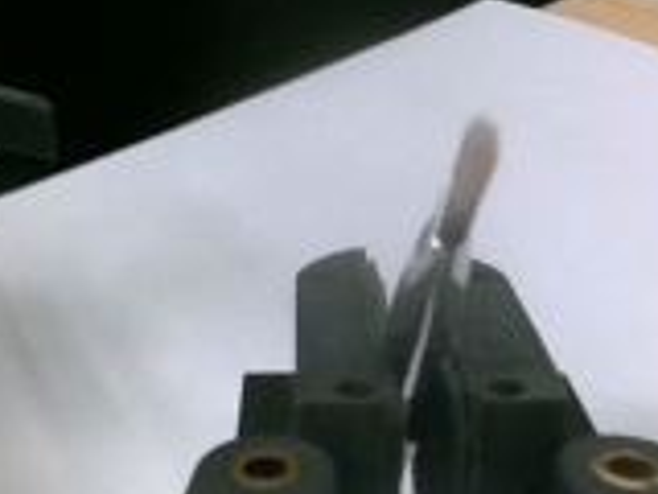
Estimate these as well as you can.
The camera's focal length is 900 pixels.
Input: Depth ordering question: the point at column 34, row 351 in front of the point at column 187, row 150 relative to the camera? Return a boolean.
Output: True
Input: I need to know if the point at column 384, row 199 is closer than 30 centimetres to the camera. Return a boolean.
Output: False
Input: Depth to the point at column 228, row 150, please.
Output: Somewhere near 53.4 centimetres.
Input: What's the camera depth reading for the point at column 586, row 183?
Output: It's about 41.9 centimetres away.
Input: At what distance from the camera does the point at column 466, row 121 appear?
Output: Roughly 49.7 centimetres from the viewpoint.
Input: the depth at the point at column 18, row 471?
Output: Approximately 34.2 centimetres.
